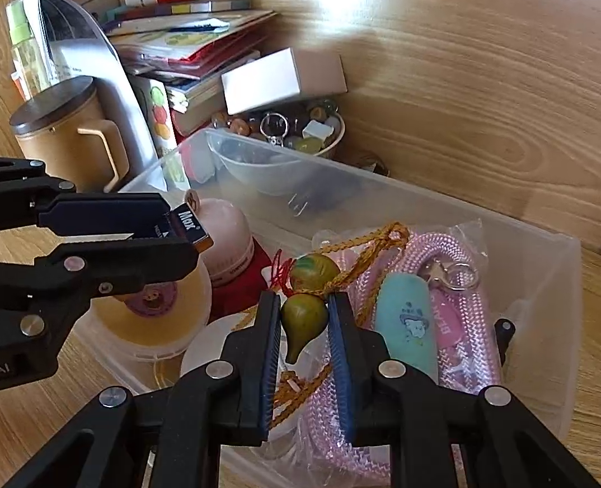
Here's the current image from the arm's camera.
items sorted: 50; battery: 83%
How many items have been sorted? 50 items have been sorted.
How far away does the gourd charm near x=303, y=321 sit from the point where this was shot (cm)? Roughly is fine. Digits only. 11
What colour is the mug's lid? The mug's lid is dark brown.
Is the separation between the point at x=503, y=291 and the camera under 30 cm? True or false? True.
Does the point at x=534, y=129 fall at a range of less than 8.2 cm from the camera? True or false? False.
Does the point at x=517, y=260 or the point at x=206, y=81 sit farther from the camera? point at x=206, y=81
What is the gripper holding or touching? The gripper is holding a small gourd-shaped charm on a cord.
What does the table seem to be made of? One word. Wood
